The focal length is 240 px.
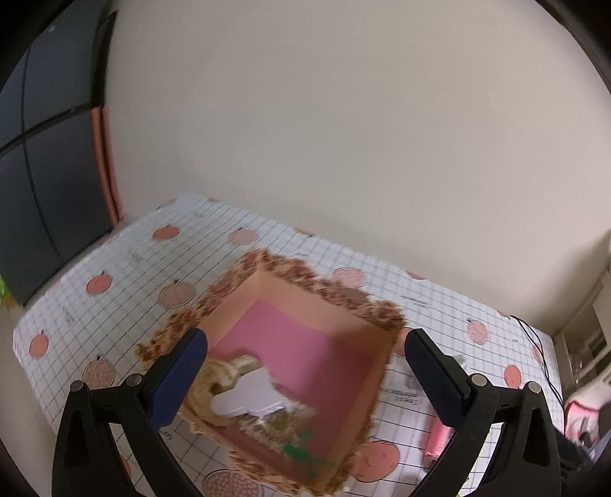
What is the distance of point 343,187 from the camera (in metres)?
0.55

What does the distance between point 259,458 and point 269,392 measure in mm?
92

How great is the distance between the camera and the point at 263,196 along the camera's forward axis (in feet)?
2.16

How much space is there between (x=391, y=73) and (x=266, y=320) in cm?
55.3

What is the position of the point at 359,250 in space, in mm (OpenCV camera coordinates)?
(149, -31, 618)

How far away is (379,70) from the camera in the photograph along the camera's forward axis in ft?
1.18

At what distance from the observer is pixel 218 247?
504 mm

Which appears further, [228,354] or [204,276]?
[204,276]

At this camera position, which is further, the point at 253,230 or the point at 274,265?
the point at 253,230

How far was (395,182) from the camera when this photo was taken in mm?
487

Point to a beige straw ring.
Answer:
(214,386)

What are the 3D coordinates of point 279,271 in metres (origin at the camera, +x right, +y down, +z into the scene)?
(-0.036, 0.013, 0.346)

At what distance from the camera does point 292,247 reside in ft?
1.76

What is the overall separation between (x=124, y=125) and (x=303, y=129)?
1.00 meters

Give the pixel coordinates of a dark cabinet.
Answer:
[50, 183]

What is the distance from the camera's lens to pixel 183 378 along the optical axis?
77mm

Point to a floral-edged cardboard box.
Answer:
(305, 283)

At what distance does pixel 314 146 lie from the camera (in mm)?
522

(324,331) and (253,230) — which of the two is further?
(253,230)

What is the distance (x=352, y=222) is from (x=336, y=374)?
0.39 m
